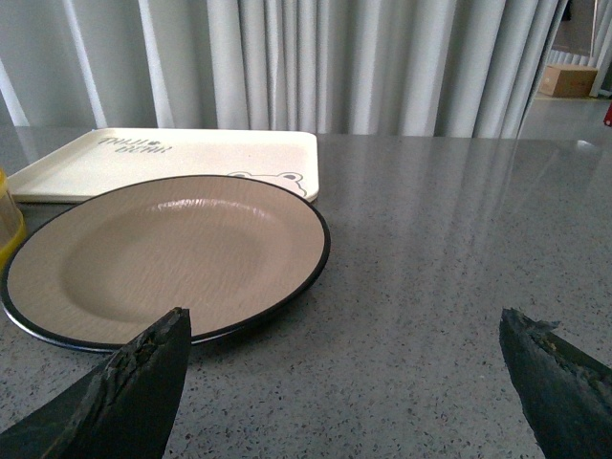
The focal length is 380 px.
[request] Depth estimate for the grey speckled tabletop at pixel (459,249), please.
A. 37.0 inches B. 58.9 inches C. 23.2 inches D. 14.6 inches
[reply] D
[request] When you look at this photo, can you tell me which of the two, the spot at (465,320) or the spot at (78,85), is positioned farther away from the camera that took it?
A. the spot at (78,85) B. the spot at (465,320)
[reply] A
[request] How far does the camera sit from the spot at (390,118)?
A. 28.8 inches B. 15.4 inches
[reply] A
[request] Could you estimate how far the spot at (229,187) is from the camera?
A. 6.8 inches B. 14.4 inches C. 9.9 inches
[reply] B
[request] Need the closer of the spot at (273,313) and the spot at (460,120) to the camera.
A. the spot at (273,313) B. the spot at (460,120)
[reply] A
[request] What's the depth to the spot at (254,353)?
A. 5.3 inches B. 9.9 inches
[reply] B
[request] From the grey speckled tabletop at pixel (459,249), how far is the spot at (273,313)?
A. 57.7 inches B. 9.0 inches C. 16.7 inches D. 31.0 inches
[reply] B
